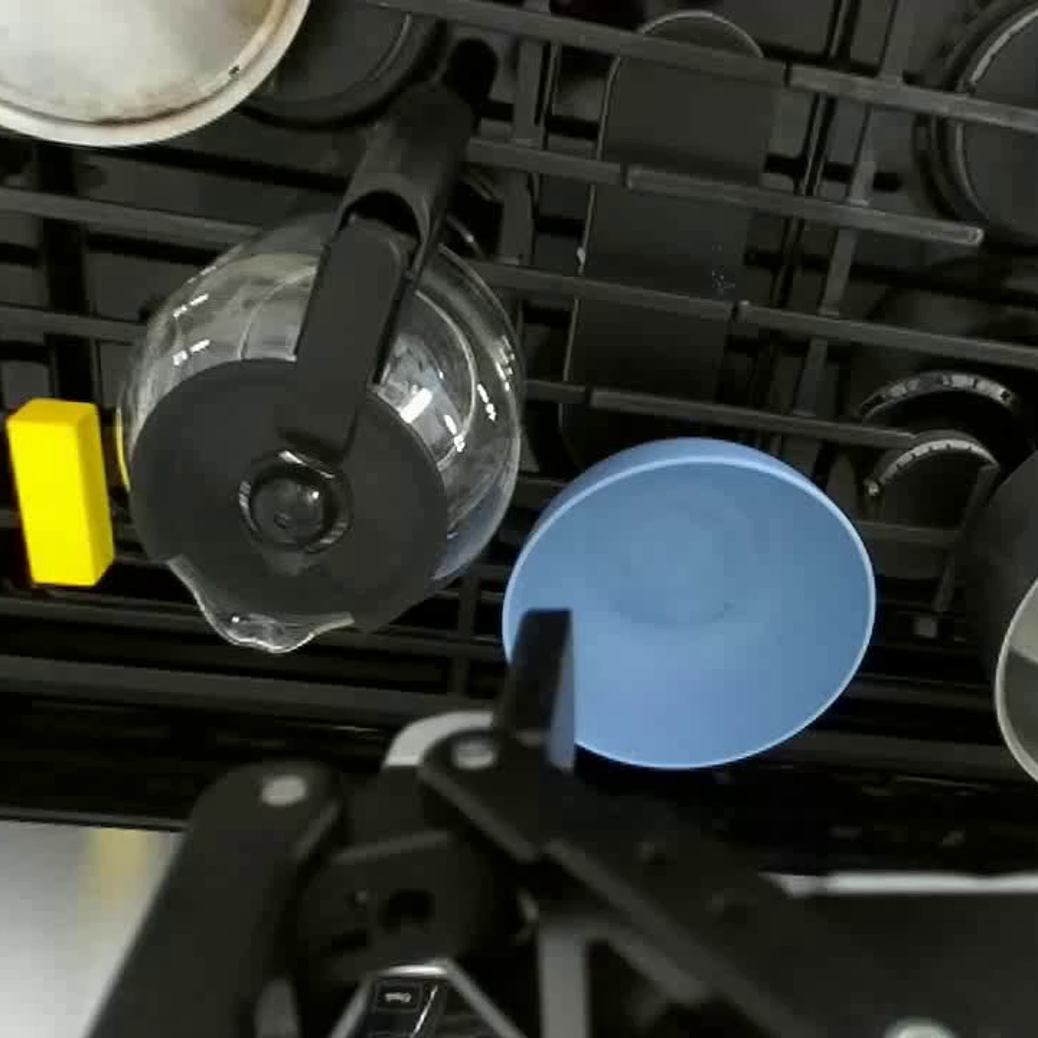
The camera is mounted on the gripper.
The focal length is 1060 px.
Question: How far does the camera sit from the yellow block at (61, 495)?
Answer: approx. 466 millimetres

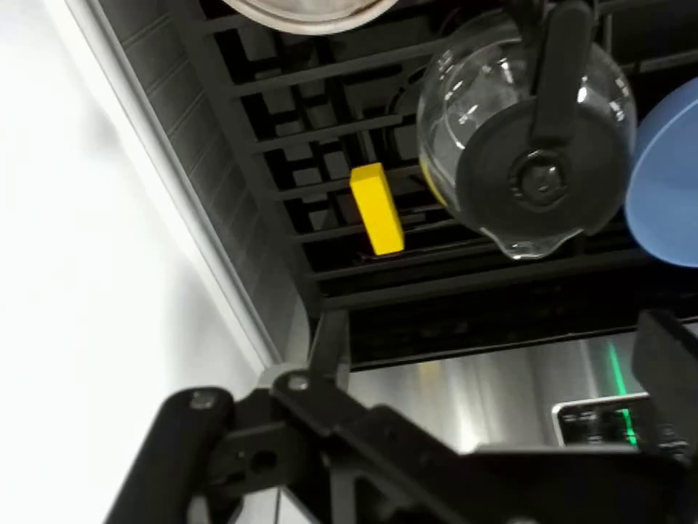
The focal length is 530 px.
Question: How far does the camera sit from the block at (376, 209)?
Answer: approx. 468 millimetres

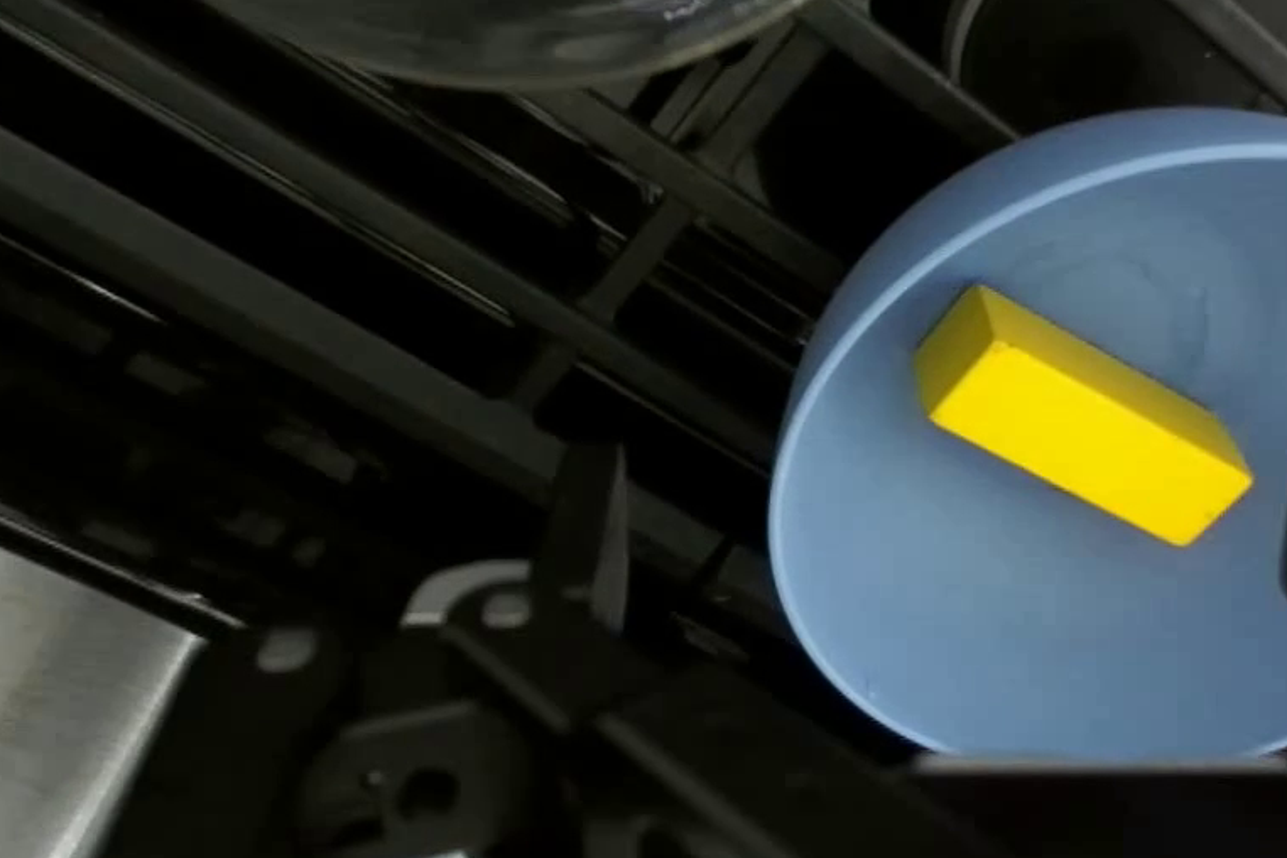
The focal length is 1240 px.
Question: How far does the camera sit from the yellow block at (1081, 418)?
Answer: approx. 295 millimetres

